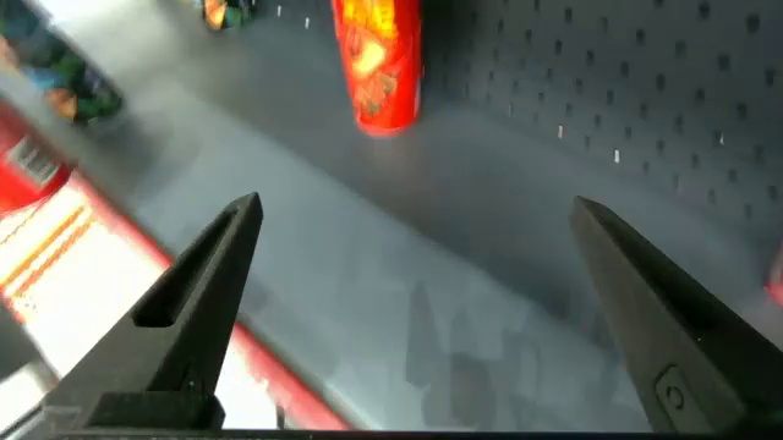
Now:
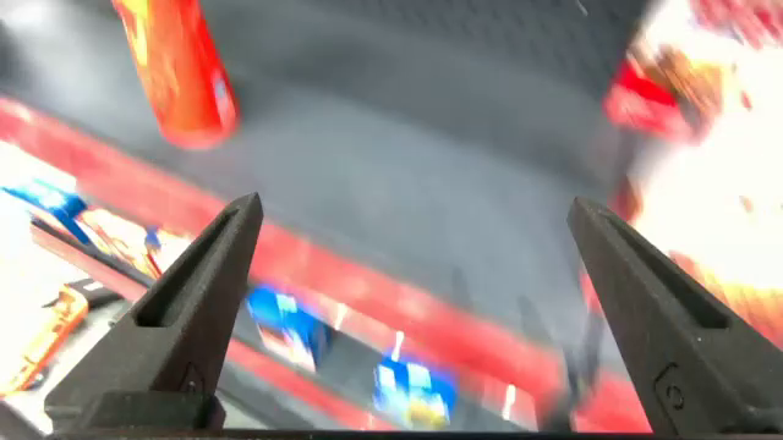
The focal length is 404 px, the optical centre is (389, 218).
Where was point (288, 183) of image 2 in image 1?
[366, 362]
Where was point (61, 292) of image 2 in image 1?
hidden
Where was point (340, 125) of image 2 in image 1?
[428, 282]
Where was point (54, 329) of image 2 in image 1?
hidden
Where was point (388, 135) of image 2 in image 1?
[479, 303]
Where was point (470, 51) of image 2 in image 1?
[590, 174]
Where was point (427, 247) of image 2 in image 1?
out of view
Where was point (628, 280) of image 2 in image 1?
on the gripper
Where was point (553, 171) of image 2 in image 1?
hidden
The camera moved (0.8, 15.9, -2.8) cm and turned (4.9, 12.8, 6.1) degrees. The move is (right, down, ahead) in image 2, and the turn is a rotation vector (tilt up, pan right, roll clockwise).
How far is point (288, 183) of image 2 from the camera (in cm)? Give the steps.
In image 1: (366, 362)
Lens distortion: small
Corrected for the turn = (366, 362) rotated by (-4.9, -12.8, -6.1) degrees = (289, 415)
Parallax in y = 415 − 183 = 232 px
Pixels from centre = 415 − 218 = 197 px
Depth = (focal length × move down − pixels from centre × move ahead) / parallax = (404 × 15.9 − 197 × (-2.8)) / 232 = (6423.6 − (-551.6)) / 232 = 6975.2 / 232 = 30.1 cm
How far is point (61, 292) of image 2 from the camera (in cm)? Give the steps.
In image 1: hidden, so can't triangulate
Depth ≈ 102.8 cm
